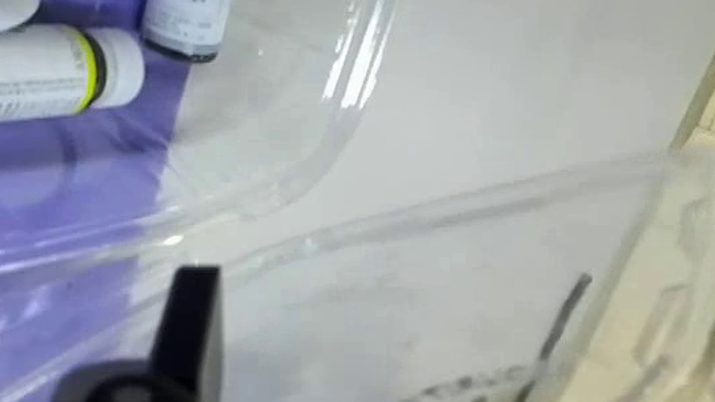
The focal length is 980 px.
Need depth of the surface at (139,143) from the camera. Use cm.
about 31.6 centimeters

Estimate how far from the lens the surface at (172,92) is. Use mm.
about 317 millimeters

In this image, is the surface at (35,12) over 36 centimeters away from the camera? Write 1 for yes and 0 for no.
0

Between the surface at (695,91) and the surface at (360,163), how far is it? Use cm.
about 61.1 centimeters

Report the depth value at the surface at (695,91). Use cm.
about 96.7 centimeters

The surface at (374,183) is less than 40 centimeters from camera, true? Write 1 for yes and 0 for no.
0

